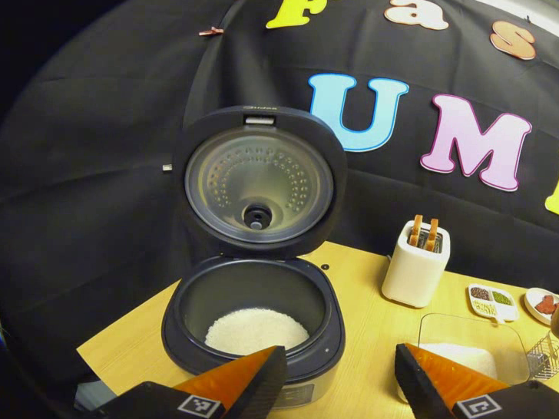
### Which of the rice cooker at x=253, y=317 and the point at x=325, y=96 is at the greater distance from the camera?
The farther one is the point at x=325, y=96.

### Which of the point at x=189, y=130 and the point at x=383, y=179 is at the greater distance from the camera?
The farther one is the point at x=383, y=179.

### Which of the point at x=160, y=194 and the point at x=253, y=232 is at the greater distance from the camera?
The farther one is the point at x=160, y=194.

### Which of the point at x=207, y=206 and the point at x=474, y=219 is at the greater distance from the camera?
The farther one is the point at x=474, y=219.

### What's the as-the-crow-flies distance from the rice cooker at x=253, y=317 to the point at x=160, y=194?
The distance is about 75cm.

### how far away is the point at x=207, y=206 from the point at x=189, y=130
Close to 14cm.

